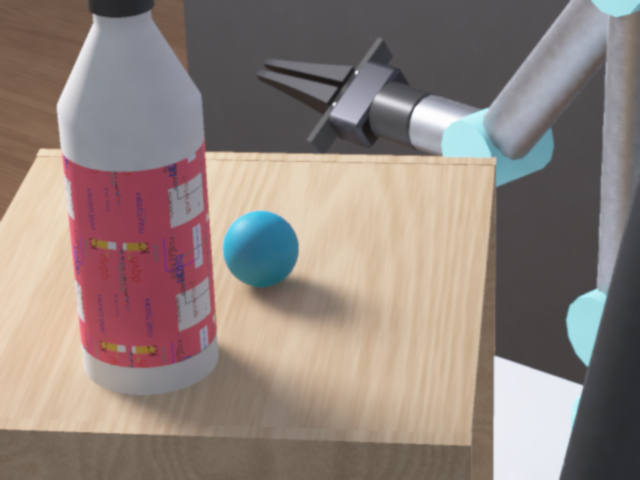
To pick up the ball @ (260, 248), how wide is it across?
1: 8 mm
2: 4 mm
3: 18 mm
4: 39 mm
4
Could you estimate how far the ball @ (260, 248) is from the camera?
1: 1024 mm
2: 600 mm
1
